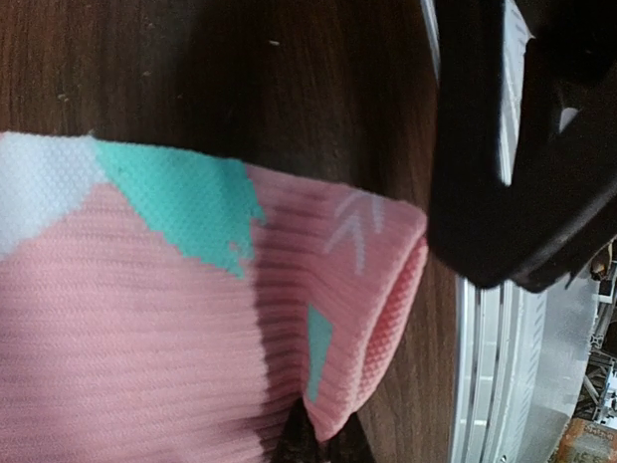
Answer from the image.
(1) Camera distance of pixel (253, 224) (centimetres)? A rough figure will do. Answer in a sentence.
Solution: The distance from the camera to pixel (253, 224) comes out to 8 centimetres.
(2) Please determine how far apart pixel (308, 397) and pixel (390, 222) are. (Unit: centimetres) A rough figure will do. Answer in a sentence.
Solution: The distance from pixel (308, 397) to pixel (390, 222) is 5 centimetres.
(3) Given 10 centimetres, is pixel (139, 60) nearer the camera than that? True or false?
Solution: true
